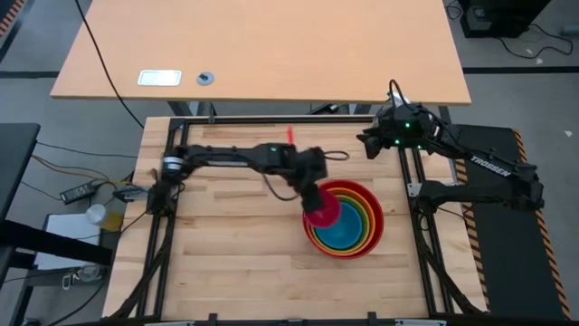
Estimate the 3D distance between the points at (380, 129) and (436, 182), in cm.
25.6
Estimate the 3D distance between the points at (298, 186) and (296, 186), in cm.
0.8
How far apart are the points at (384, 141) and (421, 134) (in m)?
0.115
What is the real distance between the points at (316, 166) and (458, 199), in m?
0.464
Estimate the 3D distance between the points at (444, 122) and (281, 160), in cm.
41.5
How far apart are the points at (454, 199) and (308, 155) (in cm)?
49.0
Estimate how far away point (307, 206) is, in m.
0.787
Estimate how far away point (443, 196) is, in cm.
87.5
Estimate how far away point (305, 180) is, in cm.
80.4
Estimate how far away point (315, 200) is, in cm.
78.1
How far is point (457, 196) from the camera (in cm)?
84.1
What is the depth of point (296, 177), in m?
0.779
